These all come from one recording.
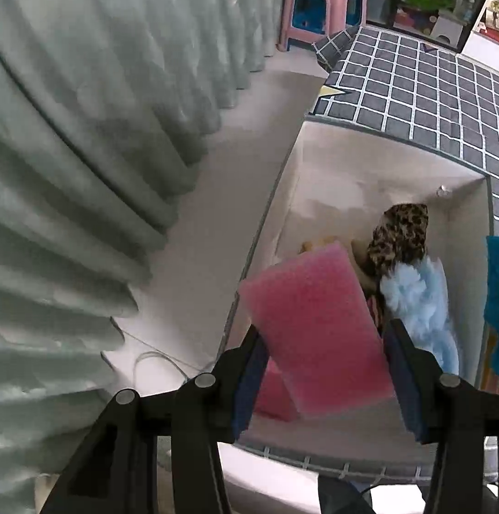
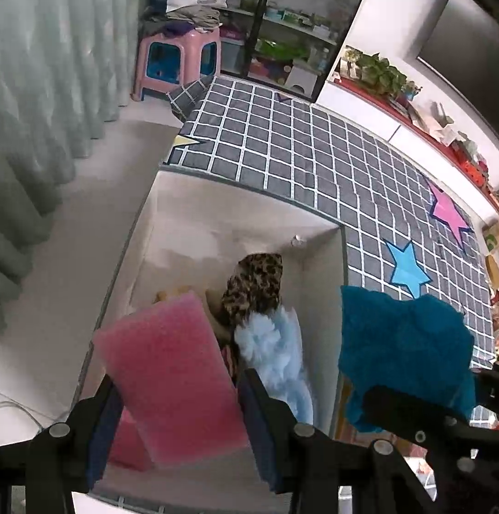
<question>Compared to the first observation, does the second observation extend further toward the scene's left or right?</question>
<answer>right</answer>
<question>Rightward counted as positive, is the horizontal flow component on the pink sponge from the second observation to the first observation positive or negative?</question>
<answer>positive</answer>
